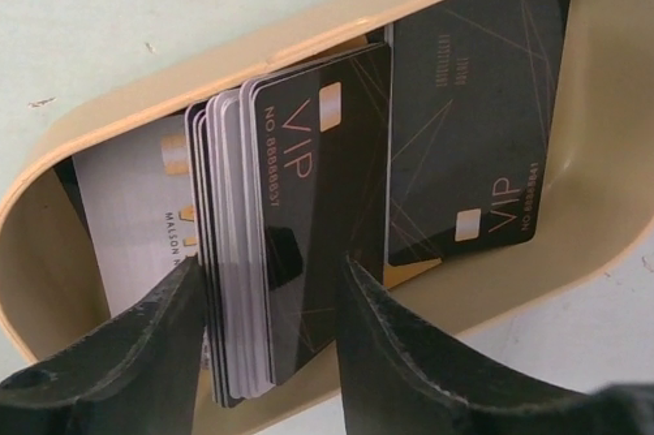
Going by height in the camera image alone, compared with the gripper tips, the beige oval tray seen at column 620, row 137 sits higher.
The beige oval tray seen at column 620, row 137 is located 5in from the end effector's fingertips.
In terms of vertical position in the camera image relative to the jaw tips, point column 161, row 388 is further down.
